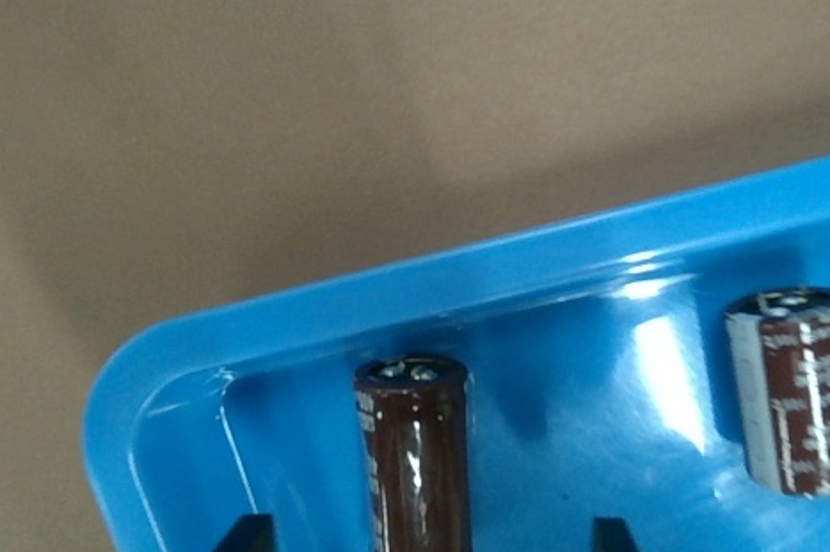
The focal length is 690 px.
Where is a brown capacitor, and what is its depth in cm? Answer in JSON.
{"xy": [416, 480], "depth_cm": 16.7}
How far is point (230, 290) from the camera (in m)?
0.192
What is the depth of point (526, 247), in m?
0.154
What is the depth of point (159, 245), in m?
0.190
